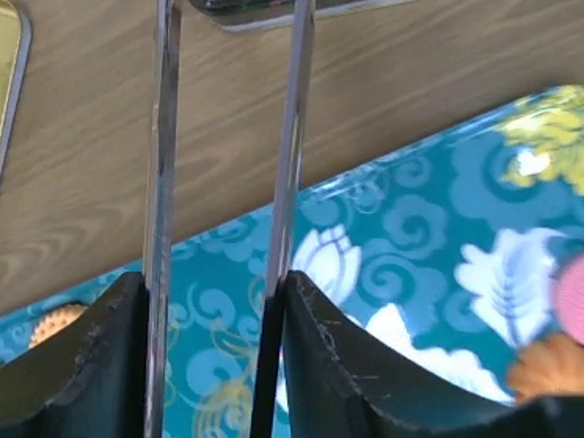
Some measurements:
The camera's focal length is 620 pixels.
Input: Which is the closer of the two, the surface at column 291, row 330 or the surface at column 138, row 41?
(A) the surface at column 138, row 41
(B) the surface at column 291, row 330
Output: B
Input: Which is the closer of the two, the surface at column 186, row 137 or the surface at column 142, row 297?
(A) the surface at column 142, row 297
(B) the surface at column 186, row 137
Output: A
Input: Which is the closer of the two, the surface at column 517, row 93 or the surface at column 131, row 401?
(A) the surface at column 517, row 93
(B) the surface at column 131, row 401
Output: B
